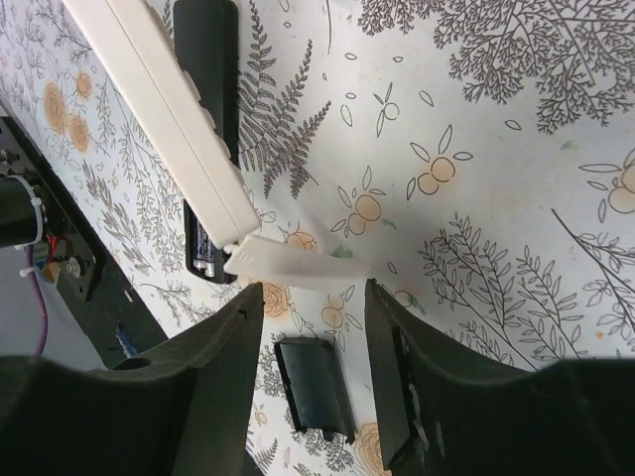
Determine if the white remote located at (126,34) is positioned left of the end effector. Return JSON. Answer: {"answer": true}
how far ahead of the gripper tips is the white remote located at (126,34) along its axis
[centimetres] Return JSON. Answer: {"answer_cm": 3.1}
